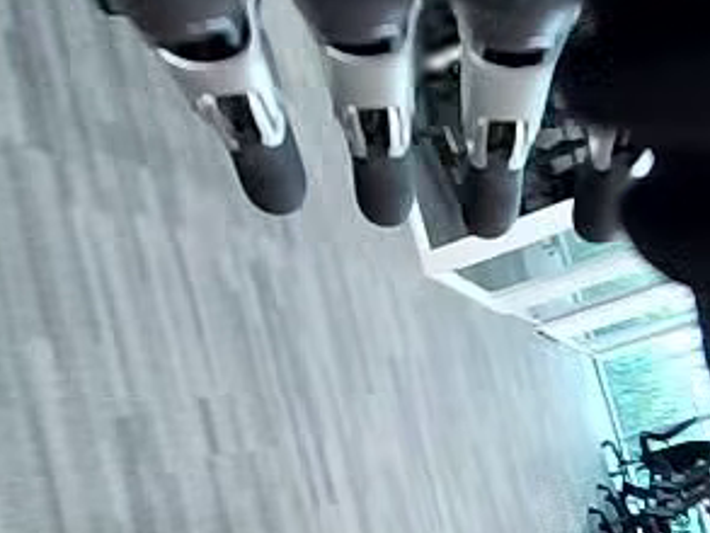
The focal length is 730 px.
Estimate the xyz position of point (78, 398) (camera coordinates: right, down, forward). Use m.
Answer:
(-0.347, 0.173, 0.997)

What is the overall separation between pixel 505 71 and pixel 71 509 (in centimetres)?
91.4

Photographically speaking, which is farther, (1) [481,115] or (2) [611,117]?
(1) [481,115]

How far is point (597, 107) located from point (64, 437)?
99.6 centimetres

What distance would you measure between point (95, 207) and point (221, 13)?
1.119m

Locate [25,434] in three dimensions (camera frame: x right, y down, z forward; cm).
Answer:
(-37.5, 19.8, 90.5)

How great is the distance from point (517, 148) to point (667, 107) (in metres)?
0.101

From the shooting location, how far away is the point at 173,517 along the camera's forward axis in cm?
105.3

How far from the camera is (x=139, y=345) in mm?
1135

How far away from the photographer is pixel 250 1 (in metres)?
0.127

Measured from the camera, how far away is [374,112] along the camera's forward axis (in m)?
0.163

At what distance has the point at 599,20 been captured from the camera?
55 mm

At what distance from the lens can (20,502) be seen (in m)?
0.863

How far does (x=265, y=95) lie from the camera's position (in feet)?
0.490

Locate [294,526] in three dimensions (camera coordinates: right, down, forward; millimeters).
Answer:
(-109, 459, 1283)

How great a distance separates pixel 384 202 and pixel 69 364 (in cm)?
90.0

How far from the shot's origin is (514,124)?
15.4 cm

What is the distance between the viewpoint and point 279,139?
0.167m

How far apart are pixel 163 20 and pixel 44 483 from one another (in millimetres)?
898
